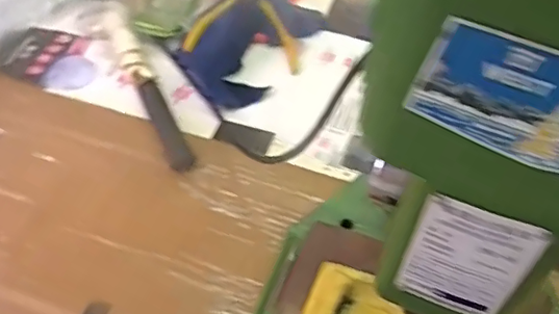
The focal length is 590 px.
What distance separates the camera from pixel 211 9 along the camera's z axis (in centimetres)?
63.5

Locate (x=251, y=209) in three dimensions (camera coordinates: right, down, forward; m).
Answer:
(-0.024, 0.046, 0.513)

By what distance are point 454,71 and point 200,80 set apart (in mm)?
485

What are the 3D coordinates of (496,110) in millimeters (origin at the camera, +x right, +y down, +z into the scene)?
(54, -12, 146)

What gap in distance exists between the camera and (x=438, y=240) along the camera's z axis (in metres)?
0.21

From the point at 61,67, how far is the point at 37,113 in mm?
64

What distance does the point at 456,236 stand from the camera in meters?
0.21

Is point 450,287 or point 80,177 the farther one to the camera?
point 80,177

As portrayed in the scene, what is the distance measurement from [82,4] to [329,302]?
0.46m

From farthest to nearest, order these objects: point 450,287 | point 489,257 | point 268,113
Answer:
point 268,113
point 450,287
point 489,257

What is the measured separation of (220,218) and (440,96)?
0.37 m

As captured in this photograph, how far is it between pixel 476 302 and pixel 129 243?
329 millimetres

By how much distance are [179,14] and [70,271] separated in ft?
1.00

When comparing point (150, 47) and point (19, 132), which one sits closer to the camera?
point (19, 132)

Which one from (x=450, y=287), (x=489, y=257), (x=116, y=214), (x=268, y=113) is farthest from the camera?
(x=268, y=113)

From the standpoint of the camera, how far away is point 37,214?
1.641 feet

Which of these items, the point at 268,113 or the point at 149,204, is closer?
the point at 149,204

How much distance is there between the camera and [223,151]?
0.55 metres

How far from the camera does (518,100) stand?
142mm

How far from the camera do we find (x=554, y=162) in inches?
5.89

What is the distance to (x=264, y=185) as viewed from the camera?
528mm

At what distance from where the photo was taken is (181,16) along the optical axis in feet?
2.09

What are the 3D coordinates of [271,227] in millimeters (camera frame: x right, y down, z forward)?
(-7, 60, 501)
